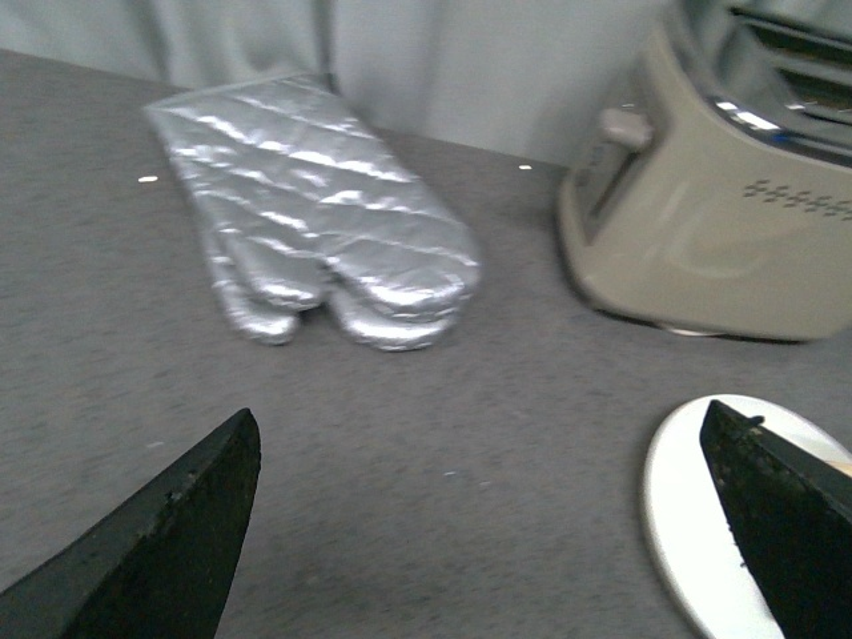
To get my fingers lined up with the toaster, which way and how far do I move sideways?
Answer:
Something like 16.5 centimetres right.
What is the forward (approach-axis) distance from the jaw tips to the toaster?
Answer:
Estimated 24.1 centimetres.
